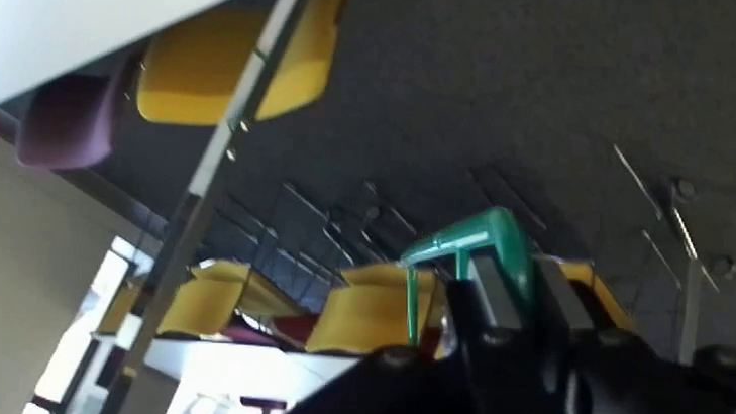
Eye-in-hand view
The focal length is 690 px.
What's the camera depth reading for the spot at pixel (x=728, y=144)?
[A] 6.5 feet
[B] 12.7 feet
[A] 6.5 feet
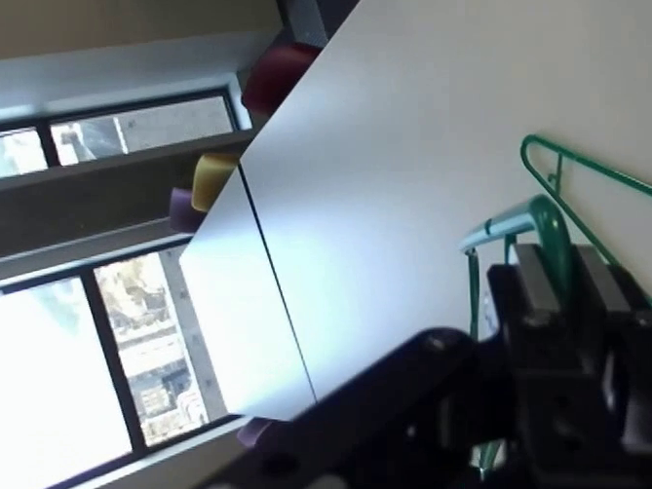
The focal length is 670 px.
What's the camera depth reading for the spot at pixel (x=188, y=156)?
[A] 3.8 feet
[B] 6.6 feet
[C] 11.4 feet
[C] 11.4 feet
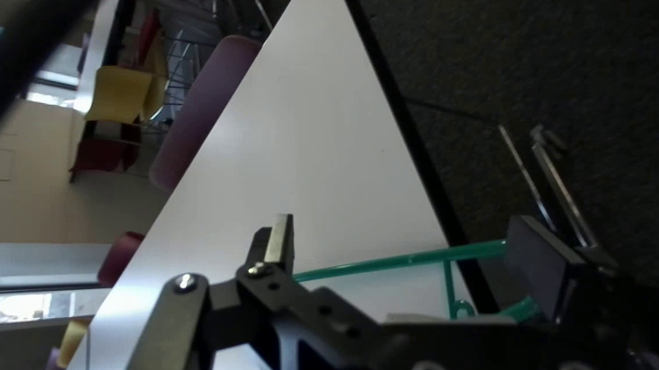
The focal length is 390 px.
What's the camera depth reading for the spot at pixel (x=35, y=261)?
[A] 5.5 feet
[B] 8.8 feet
[B] 8.8 feet
